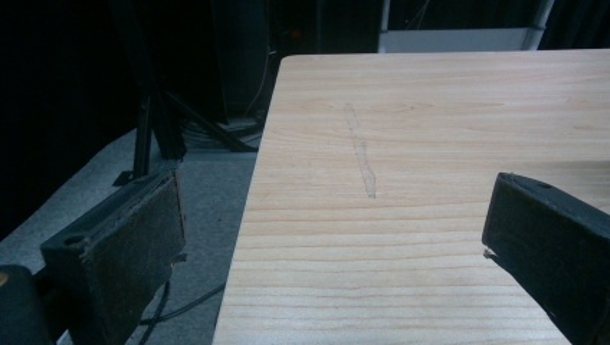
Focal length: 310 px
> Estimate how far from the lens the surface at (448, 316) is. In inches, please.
5.7in
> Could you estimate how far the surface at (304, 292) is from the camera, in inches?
6.2in
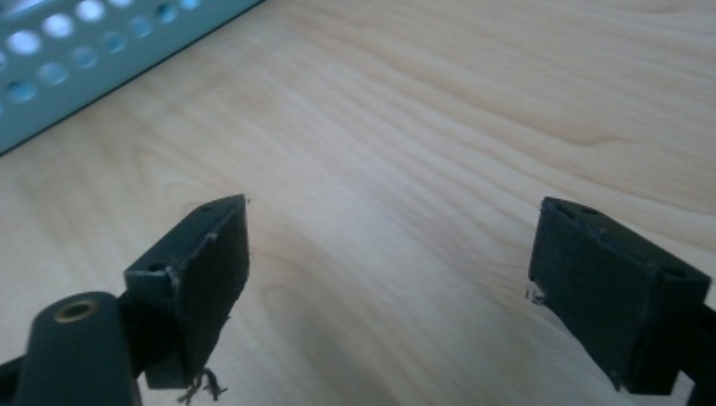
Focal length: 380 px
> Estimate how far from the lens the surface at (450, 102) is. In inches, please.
6.6in
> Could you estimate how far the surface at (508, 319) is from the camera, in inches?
4.4in
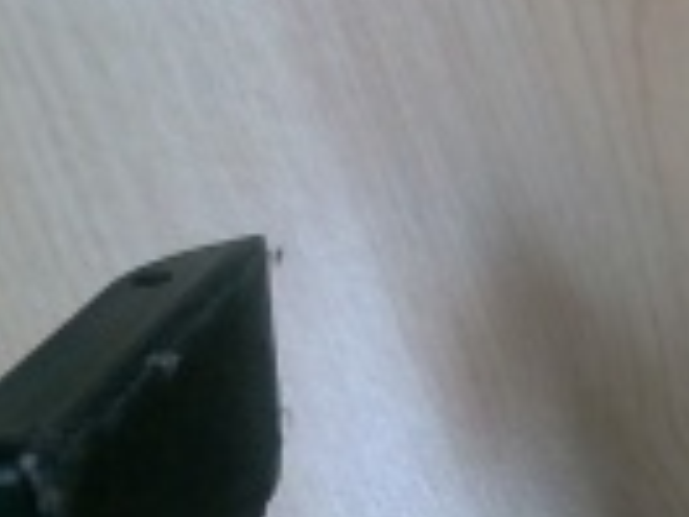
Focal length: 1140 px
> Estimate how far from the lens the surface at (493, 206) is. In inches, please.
5.6in
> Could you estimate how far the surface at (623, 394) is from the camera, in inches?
5.4in
